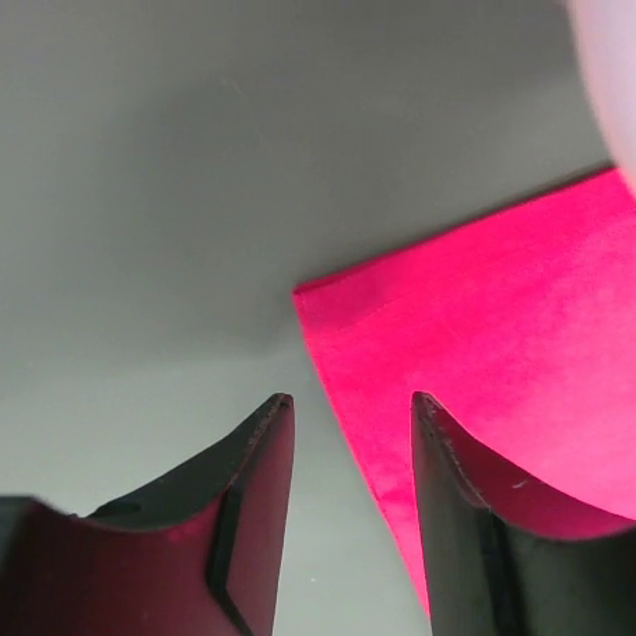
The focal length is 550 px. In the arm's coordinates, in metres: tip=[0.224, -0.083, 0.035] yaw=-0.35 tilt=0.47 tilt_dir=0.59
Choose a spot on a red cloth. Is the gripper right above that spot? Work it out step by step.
Red cloth: at (617, 362)
Going straight down, the gripper lands at: (328, 363)
Error right in the image ≈ 0.106 m
Error up in the image ≈ -0.016 m
Image right, in the arm's axes = (cos(yaw), sin(yaw)) = (cos(-0.35), sin(-0.35)) = (0.939, -0.343)
Image up, in the arm's axes = (-sin(yaw), cos(yaw)) = (0.343, 0.939)
Move = error right × image right + error up × image up = 0.106 × (0.939, -0.343) + (-0.016) × (0.343, 0.939) = (0.094, -0.051) m
Target = tip + move = (0.224, -0.083) + (0.094, -0.051) = (0.318, -0.134) m
Distance to move = √(0.094² + (-0.051)²) = 0.107 m
Lined up (within 0.02 m)? 0.107 ≥ 0.02, so no
